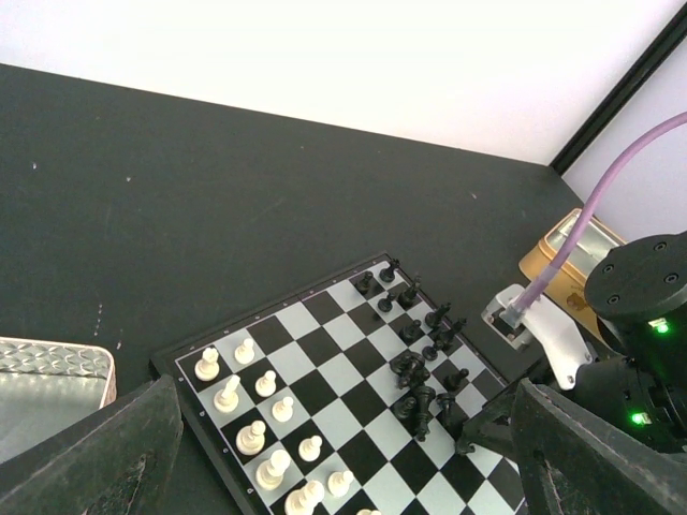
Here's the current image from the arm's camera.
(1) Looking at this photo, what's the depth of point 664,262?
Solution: Approx. 209 mm.
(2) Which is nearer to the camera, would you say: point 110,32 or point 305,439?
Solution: Point 305,439.
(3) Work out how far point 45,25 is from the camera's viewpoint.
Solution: Approx. 514 mm.
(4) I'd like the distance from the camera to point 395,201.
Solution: Approx. 609 mm.
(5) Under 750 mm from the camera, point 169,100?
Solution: Yes.
